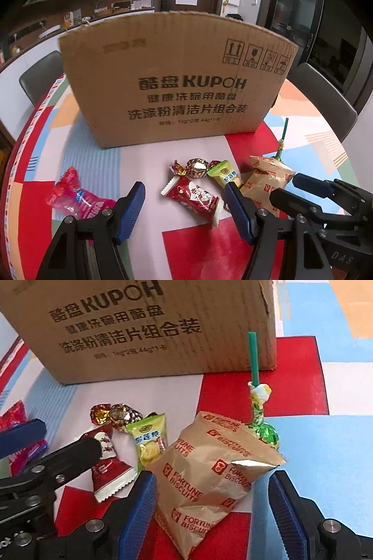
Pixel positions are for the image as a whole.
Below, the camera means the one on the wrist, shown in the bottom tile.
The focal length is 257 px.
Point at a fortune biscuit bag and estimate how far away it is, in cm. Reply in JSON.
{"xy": [209, 483], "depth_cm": 12.3}
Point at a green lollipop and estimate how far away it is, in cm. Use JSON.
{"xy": [261, 426], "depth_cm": 14.4}
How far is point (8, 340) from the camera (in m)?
0.802
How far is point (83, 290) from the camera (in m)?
0.146
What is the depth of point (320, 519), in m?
0.083
